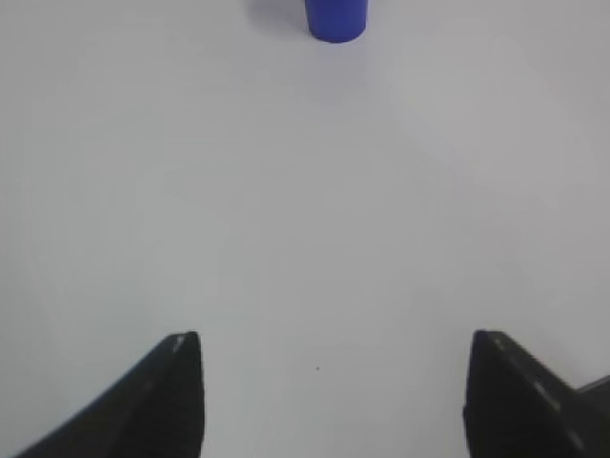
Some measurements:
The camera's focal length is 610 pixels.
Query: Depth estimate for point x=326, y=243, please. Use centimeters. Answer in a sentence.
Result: In camera coordinates, point x=326, y=243 has a depth of 40.6 cm.
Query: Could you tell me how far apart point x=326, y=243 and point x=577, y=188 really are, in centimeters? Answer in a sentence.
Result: The direct distance between point x=326, y=243 and point x=577, y=188 works out to 17.6 cm.
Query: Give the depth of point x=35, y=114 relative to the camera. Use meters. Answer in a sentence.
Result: From the viewpoint of this photo, point x=35, y=114 is 0.493 m away.
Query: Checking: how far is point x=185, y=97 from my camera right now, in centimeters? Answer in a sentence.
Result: In this image, the depth of point x=185, y=97 is roughly 49.1 cm.
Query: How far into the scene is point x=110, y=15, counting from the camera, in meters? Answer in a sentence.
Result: Relative to the camera, point x=110, y=15 sits at a depth of 0.553 m.
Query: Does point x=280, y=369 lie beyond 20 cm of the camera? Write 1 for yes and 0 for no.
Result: 1
